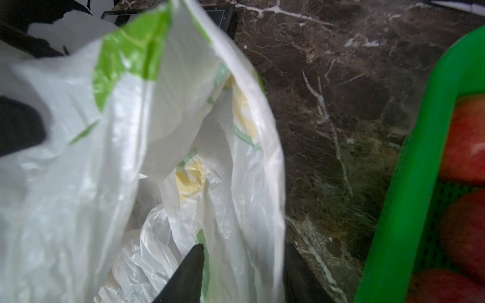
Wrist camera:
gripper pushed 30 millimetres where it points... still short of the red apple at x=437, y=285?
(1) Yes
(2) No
2
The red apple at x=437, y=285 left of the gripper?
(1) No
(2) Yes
1
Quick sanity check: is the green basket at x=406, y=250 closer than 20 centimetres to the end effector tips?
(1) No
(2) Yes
2
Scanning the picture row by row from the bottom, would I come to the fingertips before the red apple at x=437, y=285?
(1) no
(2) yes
1
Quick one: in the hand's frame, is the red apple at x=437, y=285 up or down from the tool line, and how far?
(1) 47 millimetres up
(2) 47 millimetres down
2
